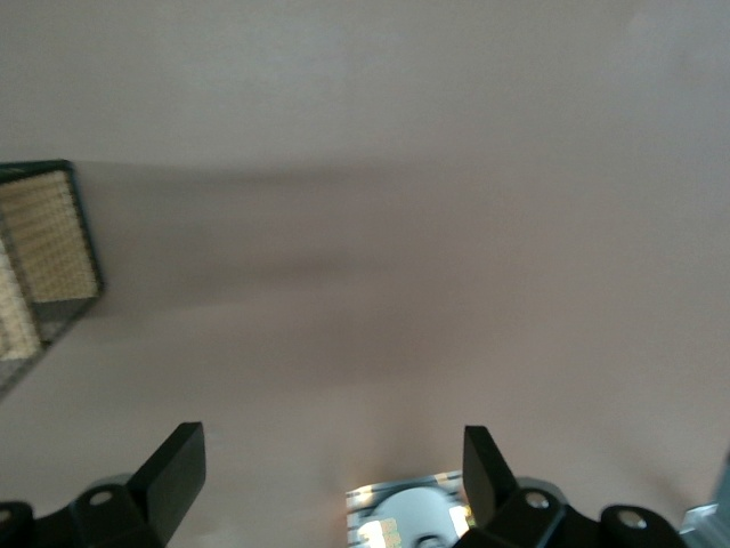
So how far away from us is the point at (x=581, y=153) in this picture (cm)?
Approximately 59.6 centimeters.
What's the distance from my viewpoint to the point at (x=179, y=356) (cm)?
Approximately 59.8 centimeters.
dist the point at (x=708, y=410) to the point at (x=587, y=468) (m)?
Approximately 0.255 meters.
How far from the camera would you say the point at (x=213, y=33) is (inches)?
Approximately 18.6 inches.
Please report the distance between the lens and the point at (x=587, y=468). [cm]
Approximately 82.5 centimeters.
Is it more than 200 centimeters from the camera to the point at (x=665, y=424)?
No.
